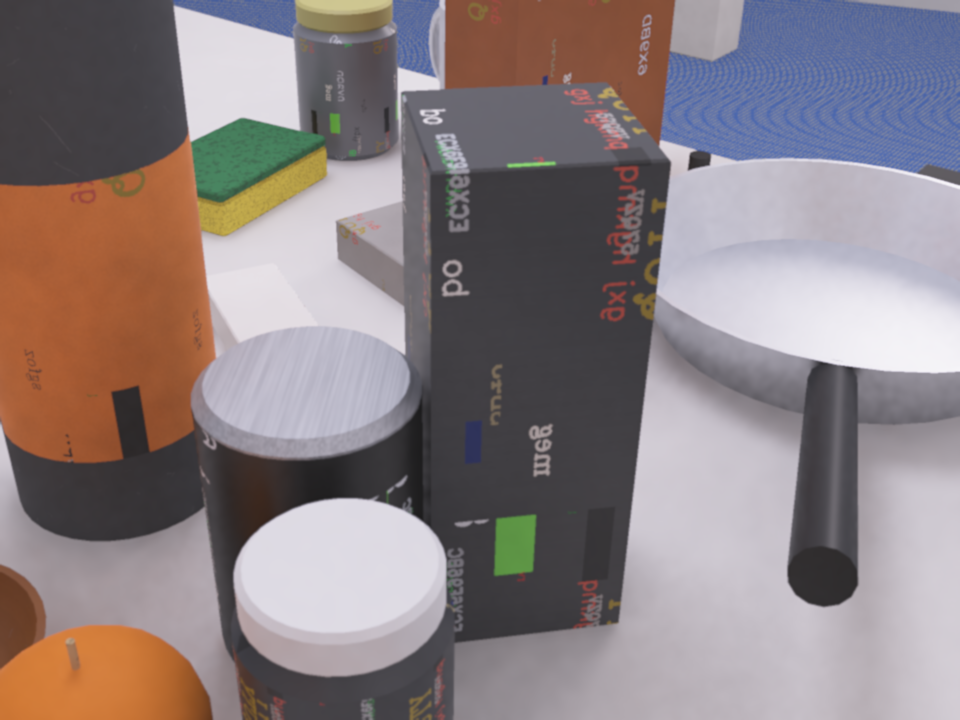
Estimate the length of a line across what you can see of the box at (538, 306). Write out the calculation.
Real size ~ 19.6 cm
Opposite edges: (535, 85), (544, 631)
Apparent size = sqrt((544 - 535)**2 + (631 - 85)**2) = 546 px
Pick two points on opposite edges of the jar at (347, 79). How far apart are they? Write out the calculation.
Real size ~ 6.8 cm
Opposite edges: (296, 81), (397, 79)
Apparent size = sqrt((397 - 296)**2 + (81 - 79)**2) = 101 px
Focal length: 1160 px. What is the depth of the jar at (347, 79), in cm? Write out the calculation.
Distance from the camera = focal length * real size / apparent size = 1160 * 6.8 / 101 = 78.1 cm
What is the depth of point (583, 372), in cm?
37.1
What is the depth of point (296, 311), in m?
0.588
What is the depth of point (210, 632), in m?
0.429
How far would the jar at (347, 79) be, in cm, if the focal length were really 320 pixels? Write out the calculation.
Distance from the camera = focal length * real size / apparent size = 320 * 6.8 / 101 = 21.5 cm
